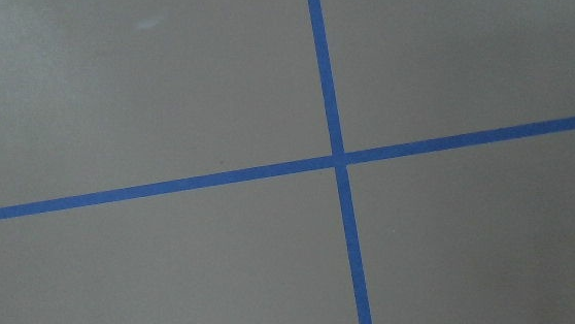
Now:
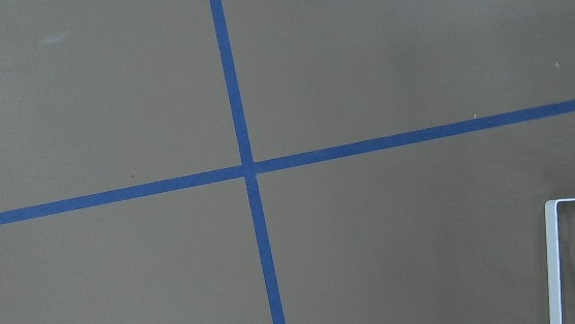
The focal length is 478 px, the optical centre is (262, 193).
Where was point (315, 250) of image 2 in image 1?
[406, 246]
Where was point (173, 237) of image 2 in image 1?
[260, 226]
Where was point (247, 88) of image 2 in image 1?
[341, 76]
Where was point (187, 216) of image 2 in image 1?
[274, 205]
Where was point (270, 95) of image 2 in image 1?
[364, 84]
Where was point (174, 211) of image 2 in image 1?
[262, 199]
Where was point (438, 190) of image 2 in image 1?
[542, 189]
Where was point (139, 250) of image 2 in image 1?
[226, 236]
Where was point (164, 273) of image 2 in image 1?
[249, 261]
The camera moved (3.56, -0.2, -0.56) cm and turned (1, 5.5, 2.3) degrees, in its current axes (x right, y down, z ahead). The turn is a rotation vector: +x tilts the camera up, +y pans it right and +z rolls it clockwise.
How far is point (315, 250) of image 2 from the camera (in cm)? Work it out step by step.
Same point in image 1: (406, 246)
Lens distortion: small
Without the rotation = (406, 246) rotated by (-1, -5.5, -2.3) degrees = (360, 248)
Disparity in x = 360 − 315 = 45 px
Pixels from centre = 360 − 262 = 98 px
Depth = (focal length × move right − pixels from centre × move ahead) ÷ disparity = (478 × 3.56 − 98 × (-0.56)) ÷ 45 = (1701.68 − (-54.88)) ÷ 45 = 1756.56 ÷ 45 = 39.0 cm
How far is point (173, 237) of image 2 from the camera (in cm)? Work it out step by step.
Same point in image 1: (260, 226)
Lens distortion: small
Without the rotation = (260, 226) rotated by (-1, -5.5, -2.3) degrees = (215, 236)
Disparity in x = 215 − 173 = 42 px
Pixels from centre = 215 − 262 = -47 px
Depth = (focal length × move right − pixels from centre × move ahead) ÷ disparity = (478 × 3.56 − (-47) × (-0.56)) ÷ 42 = (1701.68 − 26.32) ÷ 42 = 1675.36 ÷ 42 = 39.9 cm
